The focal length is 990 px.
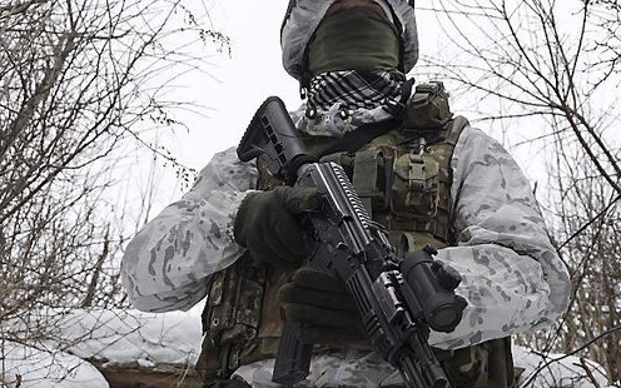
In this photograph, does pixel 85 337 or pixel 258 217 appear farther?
pixel 85 337

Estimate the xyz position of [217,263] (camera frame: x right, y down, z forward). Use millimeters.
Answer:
(-179, 136, 1950)

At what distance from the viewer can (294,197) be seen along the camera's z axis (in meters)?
1.82

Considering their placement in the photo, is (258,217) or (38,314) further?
(38,314)

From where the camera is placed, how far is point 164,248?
6.50 feet

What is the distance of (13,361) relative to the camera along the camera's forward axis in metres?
4.40

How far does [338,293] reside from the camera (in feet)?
5.82

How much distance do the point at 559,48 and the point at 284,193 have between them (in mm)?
3118

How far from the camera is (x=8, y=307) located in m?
4.21

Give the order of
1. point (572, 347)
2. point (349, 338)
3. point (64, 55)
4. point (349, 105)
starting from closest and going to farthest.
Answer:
point (349, 338) → point (349, 105) → point (64, 55) → point (572, 347)

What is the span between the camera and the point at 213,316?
201 cm

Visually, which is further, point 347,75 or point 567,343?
point 567,343

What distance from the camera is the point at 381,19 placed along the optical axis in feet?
7.48

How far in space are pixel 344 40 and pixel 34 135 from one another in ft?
8.87

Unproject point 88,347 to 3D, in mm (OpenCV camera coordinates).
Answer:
(-1187, 828, 5453)

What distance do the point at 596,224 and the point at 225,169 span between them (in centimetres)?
318

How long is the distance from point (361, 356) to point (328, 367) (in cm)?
6

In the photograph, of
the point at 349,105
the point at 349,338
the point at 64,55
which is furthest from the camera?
the point at 64,55

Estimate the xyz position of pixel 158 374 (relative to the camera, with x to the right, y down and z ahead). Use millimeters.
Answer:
(-848, 1019, 5646)

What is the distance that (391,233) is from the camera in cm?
196

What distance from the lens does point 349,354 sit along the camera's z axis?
1.84 metres

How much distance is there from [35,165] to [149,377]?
5.33 ft

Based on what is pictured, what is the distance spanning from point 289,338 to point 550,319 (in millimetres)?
510
